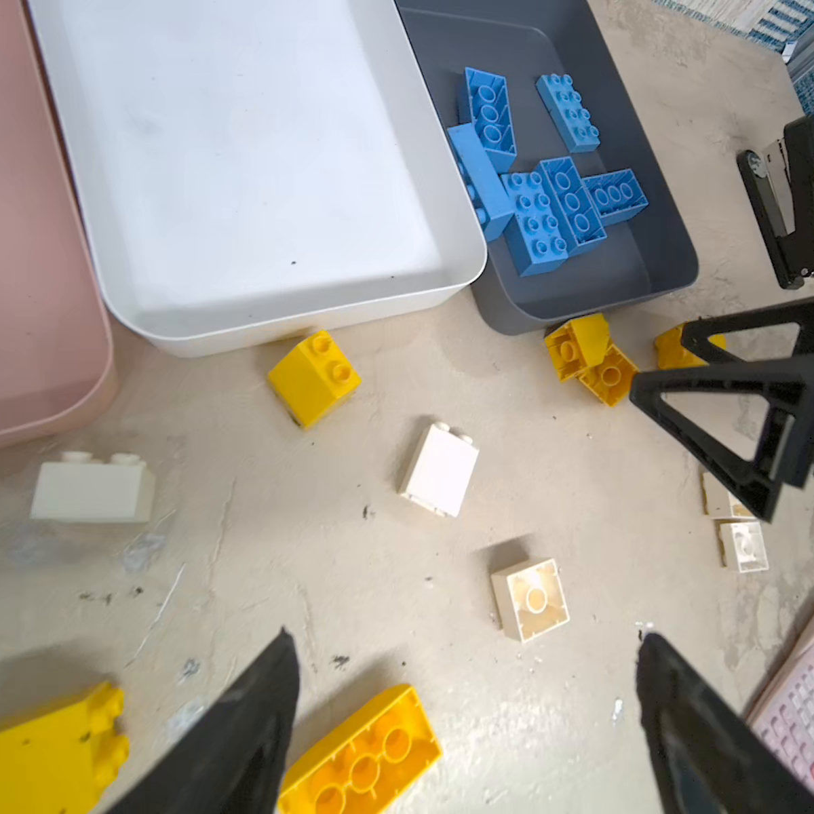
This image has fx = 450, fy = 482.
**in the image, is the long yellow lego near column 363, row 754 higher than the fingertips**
no

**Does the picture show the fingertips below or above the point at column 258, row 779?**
above

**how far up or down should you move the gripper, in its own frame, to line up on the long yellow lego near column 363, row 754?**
5.1 in down

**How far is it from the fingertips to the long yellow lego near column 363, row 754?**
5.7 in

